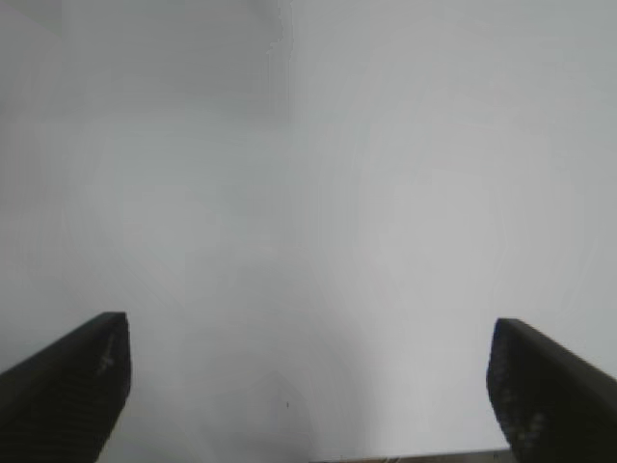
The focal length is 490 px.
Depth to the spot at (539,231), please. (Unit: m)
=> about 0.28 m
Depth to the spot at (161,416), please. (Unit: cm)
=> about 31 cm
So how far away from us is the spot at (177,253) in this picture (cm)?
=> about 28 cm
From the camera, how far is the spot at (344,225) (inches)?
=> about 11 in
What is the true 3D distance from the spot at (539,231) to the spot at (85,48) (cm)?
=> about 26 cm
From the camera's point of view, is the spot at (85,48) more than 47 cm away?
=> no
